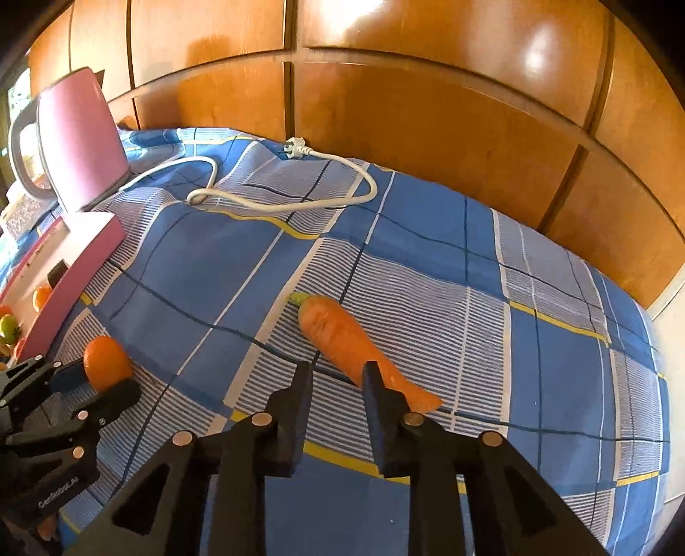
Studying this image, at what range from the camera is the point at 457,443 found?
0.066m

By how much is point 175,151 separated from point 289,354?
43.4cm

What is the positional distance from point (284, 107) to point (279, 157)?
78 mm

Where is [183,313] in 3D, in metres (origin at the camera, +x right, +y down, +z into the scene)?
(-0.113, 0.011, 0.170)

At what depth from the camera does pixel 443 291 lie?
0.653ft

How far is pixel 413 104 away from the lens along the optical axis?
0.788 feet

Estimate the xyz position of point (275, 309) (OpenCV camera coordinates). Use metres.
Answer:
(-0.042, 0.008, 0.179)

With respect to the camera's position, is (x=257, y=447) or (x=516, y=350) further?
(x=516, y=350)

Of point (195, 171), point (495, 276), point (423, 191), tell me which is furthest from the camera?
point (195, 171)

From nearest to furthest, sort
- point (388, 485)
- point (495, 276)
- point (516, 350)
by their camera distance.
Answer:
point (388, 485)
point (516, 350)
point (495, 276)

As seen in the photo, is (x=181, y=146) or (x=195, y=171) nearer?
(x=195, y=171)

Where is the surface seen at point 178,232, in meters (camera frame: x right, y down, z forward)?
(-0.145, -0.060, 0.205)

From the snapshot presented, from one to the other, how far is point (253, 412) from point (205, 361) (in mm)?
47

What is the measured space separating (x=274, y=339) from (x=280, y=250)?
79 mm

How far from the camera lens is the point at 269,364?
15.5 cm

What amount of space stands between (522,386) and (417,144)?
0.290 m

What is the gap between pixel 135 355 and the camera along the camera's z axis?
0.145 meters

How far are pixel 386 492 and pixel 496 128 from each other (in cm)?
36.4

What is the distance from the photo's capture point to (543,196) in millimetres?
252

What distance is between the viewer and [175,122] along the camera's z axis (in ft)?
1.095

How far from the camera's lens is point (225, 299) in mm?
181

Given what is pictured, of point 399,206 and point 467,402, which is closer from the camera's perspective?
point 467,402

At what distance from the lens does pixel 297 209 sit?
20.3 cm
